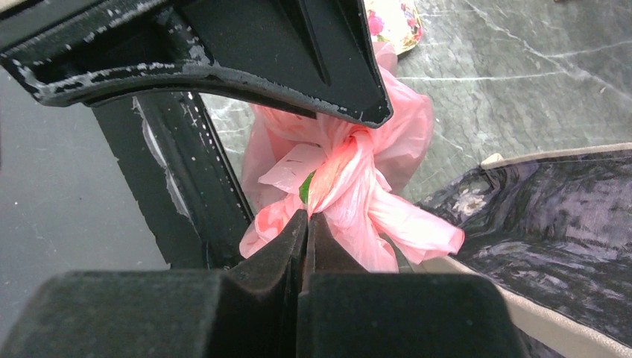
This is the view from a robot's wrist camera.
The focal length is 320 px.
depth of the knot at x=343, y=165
Roughly 15.0 cm.

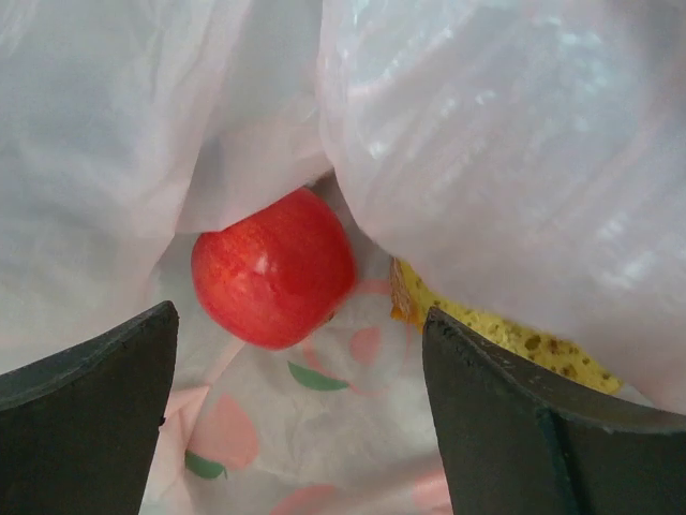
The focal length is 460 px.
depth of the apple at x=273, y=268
Roughly 20.0 cm.

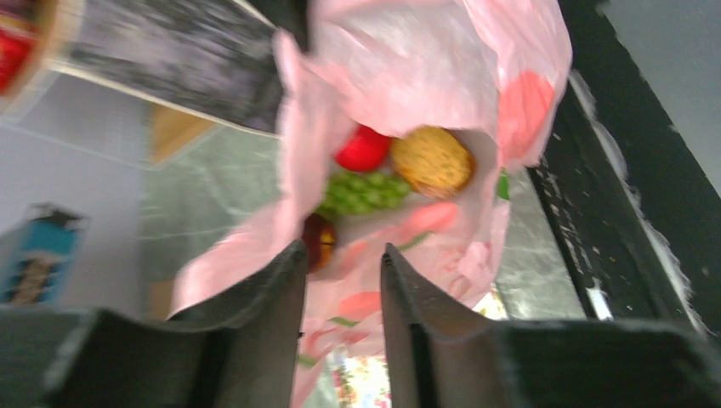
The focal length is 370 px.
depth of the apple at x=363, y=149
Roughly 42.8 cm.

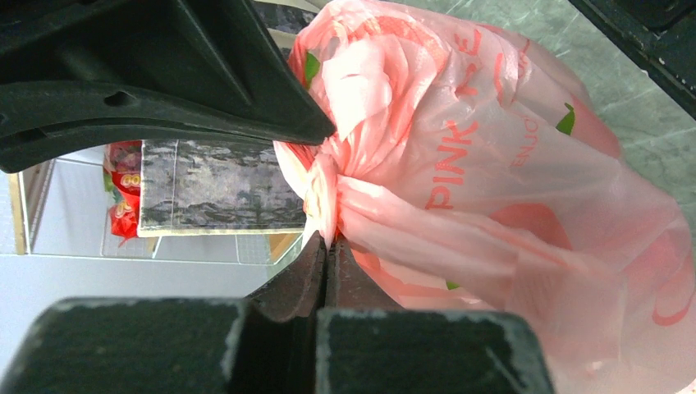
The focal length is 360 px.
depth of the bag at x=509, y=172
Roughly 17.6 cm.

